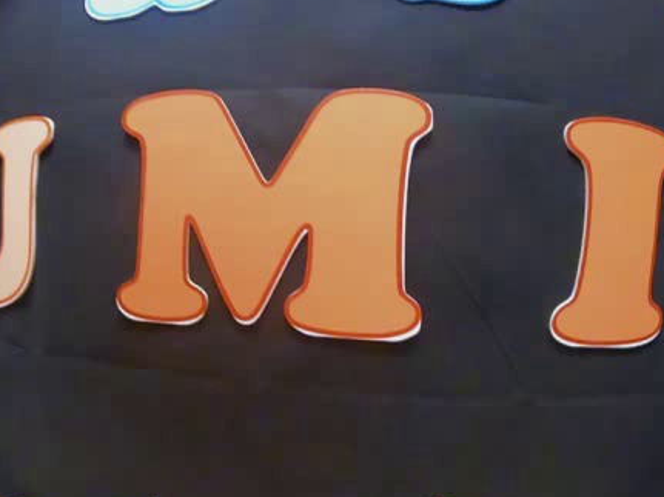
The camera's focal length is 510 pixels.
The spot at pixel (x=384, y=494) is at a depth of 54.4 centimeters.
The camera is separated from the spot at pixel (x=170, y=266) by 53.9 centimeters.
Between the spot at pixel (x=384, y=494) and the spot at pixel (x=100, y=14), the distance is 80.2 centimeters.
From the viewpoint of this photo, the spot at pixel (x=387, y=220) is 51.7 centimeters away.
